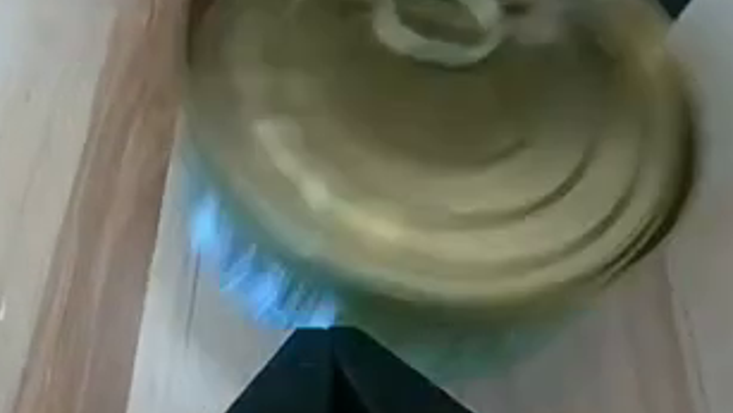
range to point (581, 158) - 11 centimetres
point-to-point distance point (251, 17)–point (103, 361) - 6 centimetres
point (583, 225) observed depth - 11 centimetres
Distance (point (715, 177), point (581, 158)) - 7 centimetres
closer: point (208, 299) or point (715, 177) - point (208, 299)
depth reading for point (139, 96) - 15 centimetres
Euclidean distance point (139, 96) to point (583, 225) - 9 centimetres
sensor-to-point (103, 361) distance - 12 centimetres
